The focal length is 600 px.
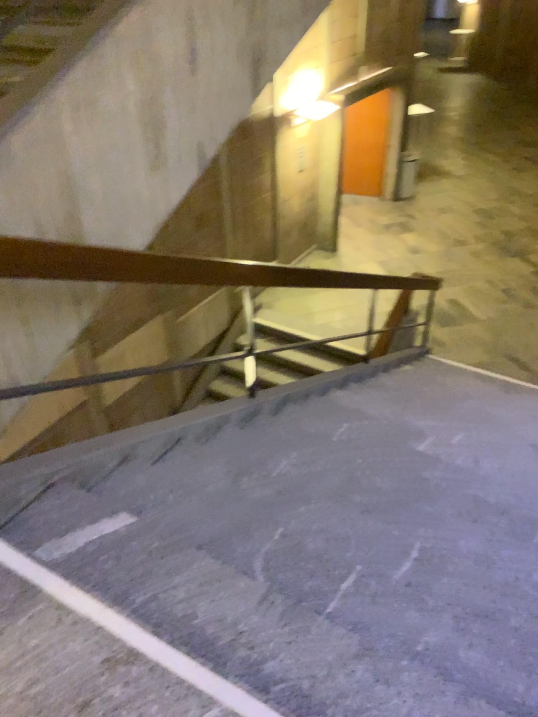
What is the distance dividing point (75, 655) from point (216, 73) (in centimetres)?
225

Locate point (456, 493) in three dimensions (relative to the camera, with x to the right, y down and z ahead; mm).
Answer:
(899, 677, 2854)

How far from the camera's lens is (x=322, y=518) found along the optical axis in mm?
2320

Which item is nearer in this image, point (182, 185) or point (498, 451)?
point (182, 185)

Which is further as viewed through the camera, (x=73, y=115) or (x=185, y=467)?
(x=185, y=467)

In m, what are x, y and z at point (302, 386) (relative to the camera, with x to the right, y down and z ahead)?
(0.23, 0.24, 4.00)

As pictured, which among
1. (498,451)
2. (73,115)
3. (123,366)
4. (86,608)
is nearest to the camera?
(86,608)

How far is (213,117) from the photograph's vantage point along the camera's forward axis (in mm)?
2658

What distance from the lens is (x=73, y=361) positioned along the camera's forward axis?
2.28 metres

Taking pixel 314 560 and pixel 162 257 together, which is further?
pixel 162 257

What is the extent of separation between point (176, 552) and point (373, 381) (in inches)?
123

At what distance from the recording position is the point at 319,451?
3043 mm

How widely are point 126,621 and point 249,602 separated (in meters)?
0.36

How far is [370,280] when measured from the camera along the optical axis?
3883 millimetres

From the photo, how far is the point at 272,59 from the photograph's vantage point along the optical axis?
2.92 metres

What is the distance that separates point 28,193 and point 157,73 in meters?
0.74

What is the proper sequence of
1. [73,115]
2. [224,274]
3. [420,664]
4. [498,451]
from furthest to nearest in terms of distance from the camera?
[498,451] > [224,274] > [73,115] > [420,664]

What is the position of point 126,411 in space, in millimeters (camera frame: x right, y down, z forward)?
(-603, 259, 2551)

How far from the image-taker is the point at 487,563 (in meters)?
2.23

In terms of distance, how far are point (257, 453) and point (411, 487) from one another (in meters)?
0.74

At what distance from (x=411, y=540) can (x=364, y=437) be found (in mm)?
1147

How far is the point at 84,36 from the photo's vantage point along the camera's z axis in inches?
79.6

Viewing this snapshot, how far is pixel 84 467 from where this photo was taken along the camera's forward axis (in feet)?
7.20
